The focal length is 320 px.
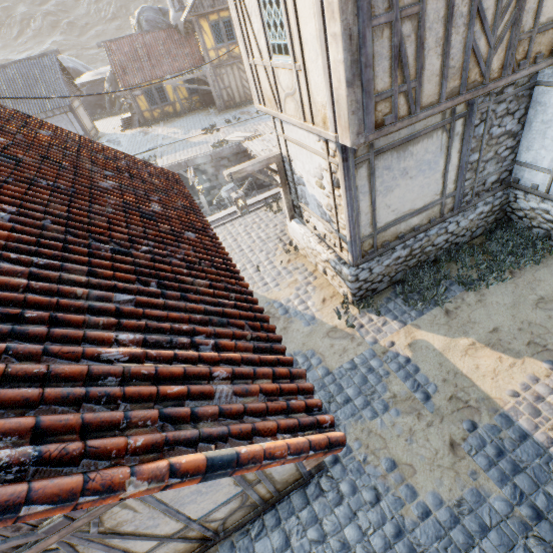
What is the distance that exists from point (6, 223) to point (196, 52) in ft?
91.0

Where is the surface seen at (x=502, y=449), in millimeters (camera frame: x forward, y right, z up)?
(4945, 3563, -2714)

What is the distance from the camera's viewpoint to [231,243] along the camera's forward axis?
1096cm

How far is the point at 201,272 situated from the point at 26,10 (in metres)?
101

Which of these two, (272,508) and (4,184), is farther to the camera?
(272,508)

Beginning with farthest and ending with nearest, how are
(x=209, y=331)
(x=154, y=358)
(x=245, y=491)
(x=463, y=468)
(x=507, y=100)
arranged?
(x=507, y=100), (x=463, y=468), (x=245, y=491), (x=209, y=331), (x=154, y=358)

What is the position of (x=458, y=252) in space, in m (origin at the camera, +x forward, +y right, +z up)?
(8.18, 4.79, 0.63)

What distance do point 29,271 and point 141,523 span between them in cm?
311

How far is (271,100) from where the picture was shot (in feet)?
22.2

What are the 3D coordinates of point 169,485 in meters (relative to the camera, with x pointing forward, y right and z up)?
(1.94, -0.62, -1.21)

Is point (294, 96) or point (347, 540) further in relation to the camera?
point (294, 96)

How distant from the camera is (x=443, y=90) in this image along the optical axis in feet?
16.1

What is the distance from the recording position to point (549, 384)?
543 cm

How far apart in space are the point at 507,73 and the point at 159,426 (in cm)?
728

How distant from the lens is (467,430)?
207 inches

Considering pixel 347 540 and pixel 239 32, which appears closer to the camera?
pixel 347 540

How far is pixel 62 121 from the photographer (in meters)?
25.1

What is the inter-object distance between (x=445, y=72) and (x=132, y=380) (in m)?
5.84

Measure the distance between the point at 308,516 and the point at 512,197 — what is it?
28.2 feet

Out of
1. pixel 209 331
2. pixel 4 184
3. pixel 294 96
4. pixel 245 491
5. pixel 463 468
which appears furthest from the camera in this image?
pixel 294 96

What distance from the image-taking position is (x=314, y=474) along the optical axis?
5.33 meters

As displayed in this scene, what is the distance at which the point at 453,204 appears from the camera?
756 cm

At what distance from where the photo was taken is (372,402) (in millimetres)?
5981
